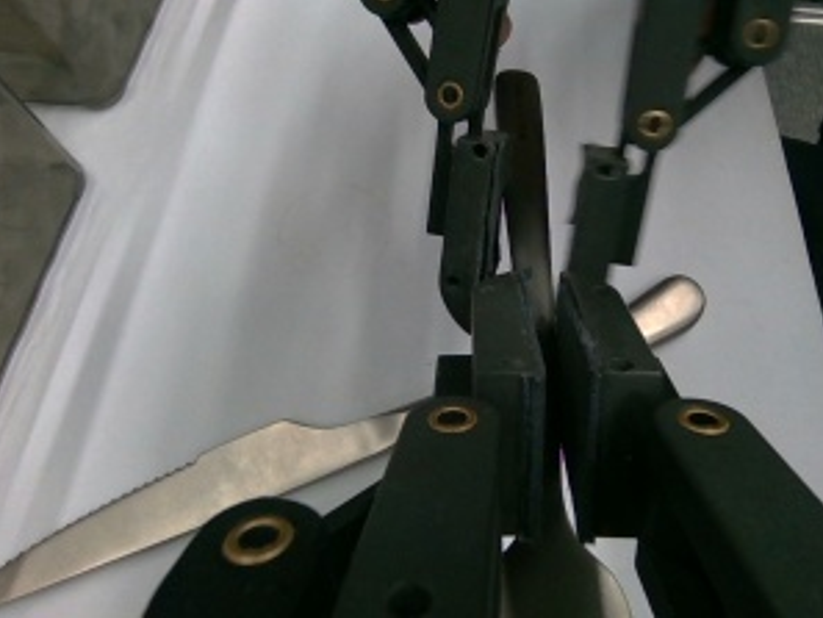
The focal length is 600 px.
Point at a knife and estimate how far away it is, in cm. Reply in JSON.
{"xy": [286, 455], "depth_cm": 17.4}
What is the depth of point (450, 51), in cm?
10.7
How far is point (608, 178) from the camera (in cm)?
11.4
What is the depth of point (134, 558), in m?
0.161
